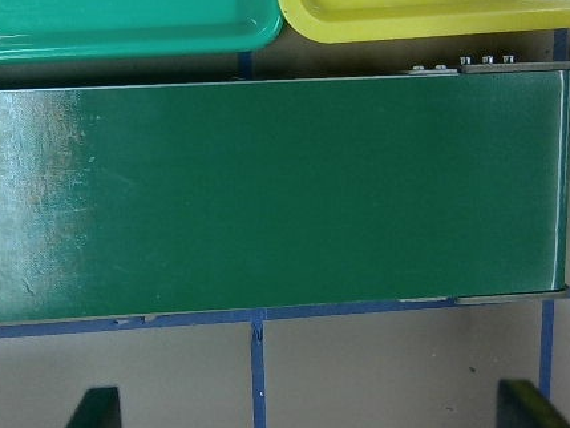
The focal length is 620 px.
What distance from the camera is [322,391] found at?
0.511 metres

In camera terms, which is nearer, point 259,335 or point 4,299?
point 4,299

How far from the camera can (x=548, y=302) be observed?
51.1 cm

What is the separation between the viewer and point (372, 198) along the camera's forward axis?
1.332 ft

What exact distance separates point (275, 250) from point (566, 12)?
0.853ft

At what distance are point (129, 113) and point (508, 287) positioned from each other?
27.6 cm

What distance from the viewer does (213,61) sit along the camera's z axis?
0.440 meters

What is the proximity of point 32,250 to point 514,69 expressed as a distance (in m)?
0.329

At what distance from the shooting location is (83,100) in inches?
14.71

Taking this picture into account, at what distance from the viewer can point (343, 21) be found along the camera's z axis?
1.363 feet

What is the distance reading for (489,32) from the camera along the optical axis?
0.454 meters

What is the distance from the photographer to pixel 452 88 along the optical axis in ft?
1.291

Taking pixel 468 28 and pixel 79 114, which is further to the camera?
pixel 468 28

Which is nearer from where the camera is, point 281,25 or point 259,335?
point 281,25

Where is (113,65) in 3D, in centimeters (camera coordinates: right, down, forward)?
(-12.3, -10.6, 43.3)

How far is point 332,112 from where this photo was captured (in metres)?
0.390

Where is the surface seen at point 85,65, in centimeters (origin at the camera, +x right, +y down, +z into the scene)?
(-14.2, -10.6, 43.1)

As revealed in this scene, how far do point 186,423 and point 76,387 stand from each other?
9.2 cm

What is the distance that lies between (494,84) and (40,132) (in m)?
0.288

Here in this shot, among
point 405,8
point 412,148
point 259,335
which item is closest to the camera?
point 412,148

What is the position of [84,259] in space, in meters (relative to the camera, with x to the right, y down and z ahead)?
(-0.130, 0.030, 0.398)

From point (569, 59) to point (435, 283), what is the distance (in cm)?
20.2

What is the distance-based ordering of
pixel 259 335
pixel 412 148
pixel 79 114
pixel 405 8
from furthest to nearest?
1. pixel 259 335
2. pixel 405 8
3. pixel 412 148
4. pixel 79 114
